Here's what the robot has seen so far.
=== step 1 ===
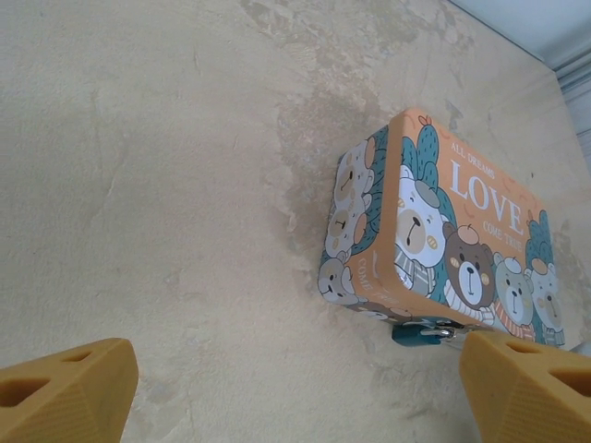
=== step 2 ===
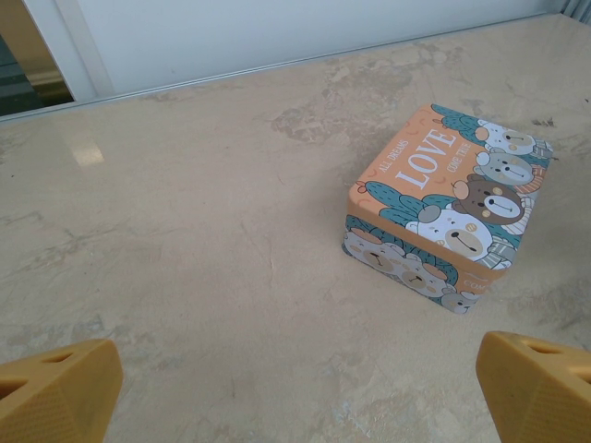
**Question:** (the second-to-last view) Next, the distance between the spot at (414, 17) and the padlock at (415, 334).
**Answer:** Roughly 385 millimetres.

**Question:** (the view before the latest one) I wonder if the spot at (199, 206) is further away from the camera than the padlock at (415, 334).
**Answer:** No.

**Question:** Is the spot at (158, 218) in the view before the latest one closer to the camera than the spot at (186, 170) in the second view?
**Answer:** Yes.

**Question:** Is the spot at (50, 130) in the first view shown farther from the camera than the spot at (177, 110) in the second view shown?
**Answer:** No.

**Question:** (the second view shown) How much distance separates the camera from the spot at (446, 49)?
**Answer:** Roughly 612 millimetres.

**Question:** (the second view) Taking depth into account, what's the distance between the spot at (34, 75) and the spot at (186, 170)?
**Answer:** Roughly 342 millimetres.

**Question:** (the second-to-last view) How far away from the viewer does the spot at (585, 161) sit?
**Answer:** Roughly 617 millimetres.

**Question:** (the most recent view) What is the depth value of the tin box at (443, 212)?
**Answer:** Roughly 279 millimetres.

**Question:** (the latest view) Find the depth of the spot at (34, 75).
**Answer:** Roughly 547 millimetres.

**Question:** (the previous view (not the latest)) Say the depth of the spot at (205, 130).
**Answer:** Roughly 237 millimetres.

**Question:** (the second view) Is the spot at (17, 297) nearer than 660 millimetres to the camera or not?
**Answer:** Yes.

